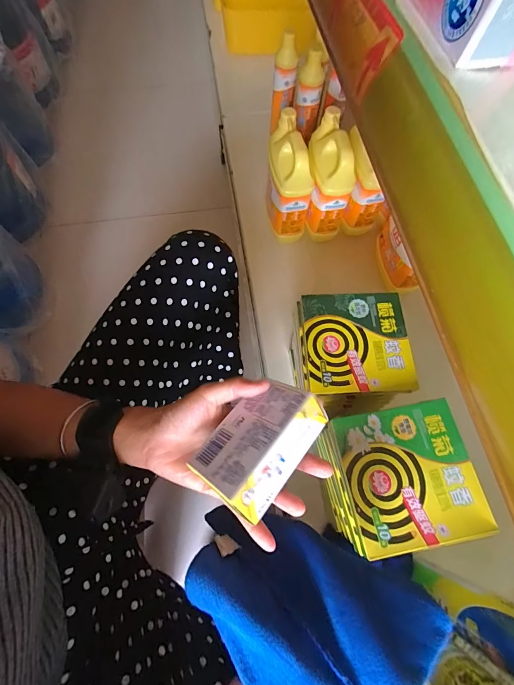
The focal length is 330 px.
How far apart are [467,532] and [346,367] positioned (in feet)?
0.677

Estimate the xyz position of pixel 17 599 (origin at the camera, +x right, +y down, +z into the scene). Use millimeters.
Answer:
(-148, 159, 201)

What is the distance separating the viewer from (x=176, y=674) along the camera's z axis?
324 mm

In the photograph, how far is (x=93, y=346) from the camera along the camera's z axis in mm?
407

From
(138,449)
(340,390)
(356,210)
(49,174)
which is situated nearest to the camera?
(138,449)

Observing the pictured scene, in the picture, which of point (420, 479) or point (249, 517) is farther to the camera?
point (420, 479)

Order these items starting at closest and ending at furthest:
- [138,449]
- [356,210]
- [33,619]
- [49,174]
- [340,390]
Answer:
[33,619] < [138,449] < [340,390] < [356,210] < [49,174]

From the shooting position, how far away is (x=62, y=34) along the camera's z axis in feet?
3.719

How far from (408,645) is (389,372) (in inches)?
10.58

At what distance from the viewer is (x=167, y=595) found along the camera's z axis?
1.267 feet

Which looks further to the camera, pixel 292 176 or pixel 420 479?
pixel 292 176

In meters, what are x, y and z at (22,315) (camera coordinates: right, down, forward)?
(-0.580, -0.068, 0.804)

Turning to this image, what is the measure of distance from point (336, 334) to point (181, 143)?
1.165 meters

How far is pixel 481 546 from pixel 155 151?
1534mm

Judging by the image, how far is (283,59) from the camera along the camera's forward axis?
27.49 inches

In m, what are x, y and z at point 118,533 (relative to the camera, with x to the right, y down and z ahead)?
(-0.160, 0.222, 0.376)

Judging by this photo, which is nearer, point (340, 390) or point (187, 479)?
point (187, 479)

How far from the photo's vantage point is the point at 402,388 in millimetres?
409

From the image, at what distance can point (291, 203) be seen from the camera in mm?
631

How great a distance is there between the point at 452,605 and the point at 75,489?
475mm

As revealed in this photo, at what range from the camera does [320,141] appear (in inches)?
24.03

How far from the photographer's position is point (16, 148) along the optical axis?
898mm

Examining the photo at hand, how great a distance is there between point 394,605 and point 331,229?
65.2cm
